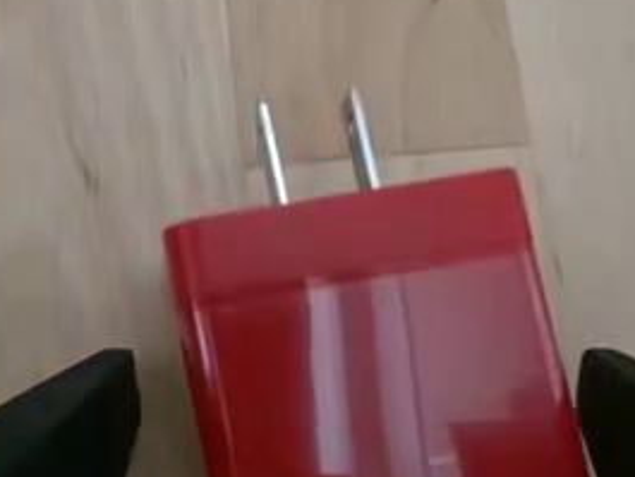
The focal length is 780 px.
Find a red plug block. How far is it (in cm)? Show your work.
Pixel: (384, 413)
Opposite edges: (199, 428), (553, 346)
Size in pixels = sqrt((553 - 199)^2 + (428 - 346)^2) = 363 px
True size: about 4.2 cm
Distance from the camera = focal length * true size / size in pixels = 780 * 4.2 / 363 = 9.0 cm
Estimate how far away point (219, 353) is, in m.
0.085
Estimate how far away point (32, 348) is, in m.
0.109
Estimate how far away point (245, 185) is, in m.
0.117
